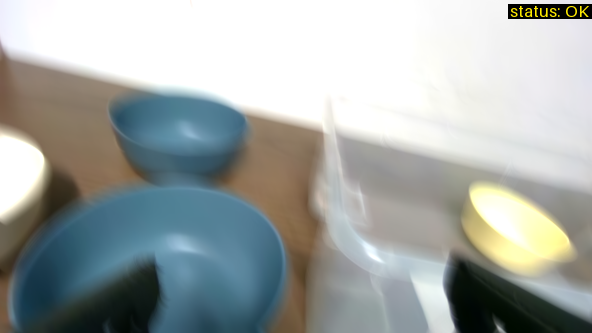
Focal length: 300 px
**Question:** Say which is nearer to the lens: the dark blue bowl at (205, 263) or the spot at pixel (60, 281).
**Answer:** The spot at pixel (60, 281).

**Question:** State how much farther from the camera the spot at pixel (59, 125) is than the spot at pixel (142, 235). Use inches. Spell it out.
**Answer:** Six inches.

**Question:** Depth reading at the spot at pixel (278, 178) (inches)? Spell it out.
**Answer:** Seventeen inches.

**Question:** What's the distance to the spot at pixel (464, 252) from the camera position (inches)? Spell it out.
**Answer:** Fifteen inches.

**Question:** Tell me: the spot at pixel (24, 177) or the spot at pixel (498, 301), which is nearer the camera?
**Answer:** The spot at pixel (498, 301).

